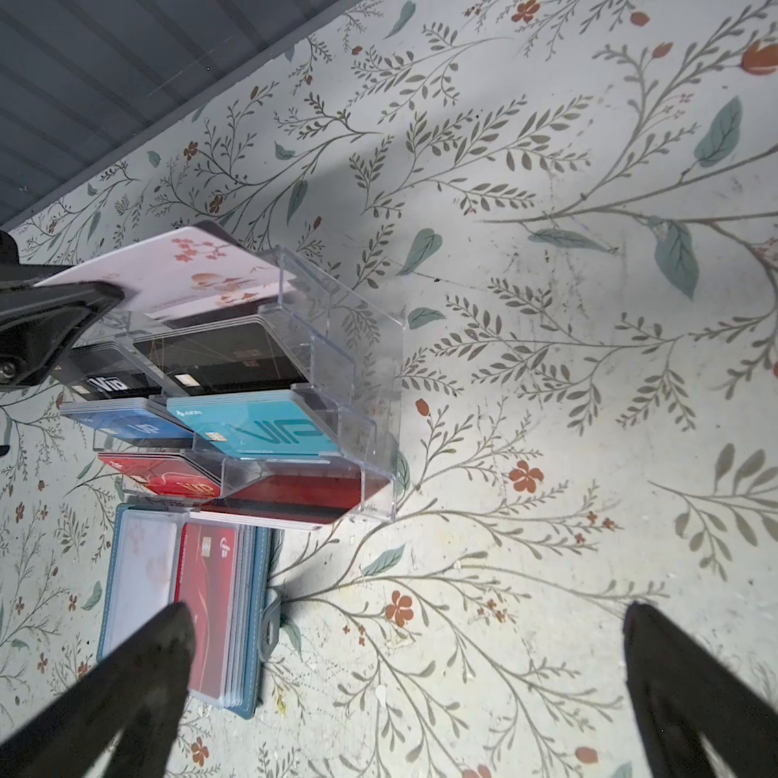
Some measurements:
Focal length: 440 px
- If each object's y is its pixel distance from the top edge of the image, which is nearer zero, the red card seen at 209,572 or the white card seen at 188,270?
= the white card
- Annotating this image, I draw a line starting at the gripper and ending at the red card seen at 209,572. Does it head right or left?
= left
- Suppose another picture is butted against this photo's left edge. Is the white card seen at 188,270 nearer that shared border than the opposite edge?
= yes
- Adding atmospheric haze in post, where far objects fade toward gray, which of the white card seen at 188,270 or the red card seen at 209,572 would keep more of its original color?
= the white card
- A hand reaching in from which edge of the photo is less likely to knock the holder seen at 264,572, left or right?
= right
